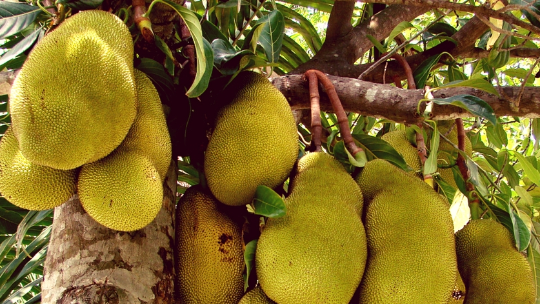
Looking through the camera, the smaller branch at 338,112 is about 1.81m away.
From the camera's viewpoint, the farther of the cluster of jackfruit at 86,126 and the green leaf at 470,105 is the green leaf.
Pixel 328,217 lies at roughly 1.54m from the camera.
In terms of distance to the camera, between the jackfruit at 404,252 and pixel 339,48 the larger belongs to pixel 339,48.
As far as I can tell, pixel 158,301 is 1.47m from the camera.
From the lens, pixel 50,144 is about 1.28m away.
distance from the green leaf at 470,105 to the jackfruit at 404,252 is roughly 0.43m
